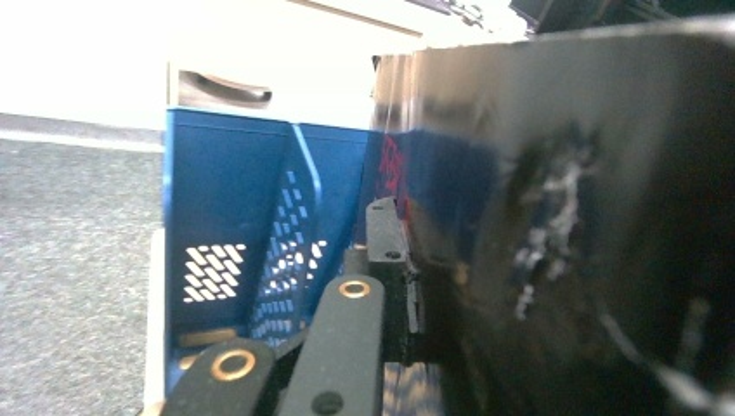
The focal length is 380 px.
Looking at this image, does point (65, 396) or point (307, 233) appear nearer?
point (307, 233)

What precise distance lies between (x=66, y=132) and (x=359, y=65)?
3.683 feet

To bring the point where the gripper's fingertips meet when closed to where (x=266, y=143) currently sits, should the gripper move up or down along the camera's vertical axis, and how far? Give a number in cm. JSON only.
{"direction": "up", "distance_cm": 5.6}

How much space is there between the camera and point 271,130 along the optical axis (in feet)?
0.913

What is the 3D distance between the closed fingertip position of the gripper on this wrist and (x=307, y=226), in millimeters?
142

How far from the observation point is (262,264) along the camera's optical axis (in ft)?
1.188

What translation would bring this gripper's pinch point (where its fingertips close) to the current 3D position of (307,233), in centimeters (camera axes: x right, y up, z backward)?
(-4.9, -0.9, -13.3)

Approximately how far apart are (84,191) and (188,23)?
65.3cm

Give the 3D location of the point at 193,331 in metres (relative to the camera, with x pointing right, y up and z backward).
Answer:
(-0.188, -0.133, -0.402)

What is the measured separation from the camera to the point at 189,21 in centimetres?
126.8

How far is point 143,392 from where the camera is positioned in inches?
33.47

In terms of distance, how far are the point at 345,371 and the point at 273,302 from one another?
291mm

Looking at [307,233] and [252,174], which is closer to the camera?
[307,233]

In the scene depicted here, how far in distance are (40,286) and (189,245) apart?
0.932 m

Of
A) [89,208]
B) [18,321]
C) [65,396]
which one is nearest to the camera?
[65,396]

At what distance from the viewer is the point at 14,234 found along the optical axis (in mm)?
1019

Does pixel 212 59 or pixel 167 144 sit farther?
pixel 212 59

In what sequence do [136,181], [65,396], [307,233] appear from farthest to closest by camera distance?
[136,181] > [65,396] > [307,233]

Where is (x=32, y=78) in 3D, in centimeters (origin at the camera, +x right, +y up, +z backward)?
(-108.7, 41.8, -120.7)

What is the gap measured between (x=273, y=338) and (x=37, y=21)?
136.8 cm

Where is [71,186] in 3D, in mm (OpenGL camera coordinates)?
(-950, 70, -1194)

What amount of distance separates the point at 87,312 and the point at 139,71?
0.826 metres

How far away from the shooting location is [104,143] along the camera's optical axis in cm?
138.2

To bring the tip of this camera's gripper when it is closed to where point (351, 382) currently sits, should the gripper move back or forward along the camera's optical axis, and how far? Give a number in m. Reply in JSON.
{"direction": "back", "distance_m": 0.061}

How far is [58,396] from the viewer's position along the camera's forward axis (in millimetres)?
797

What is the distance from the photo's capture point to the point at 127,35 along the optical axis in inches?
47.61

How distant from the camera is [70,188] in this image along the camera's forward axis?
1189mm
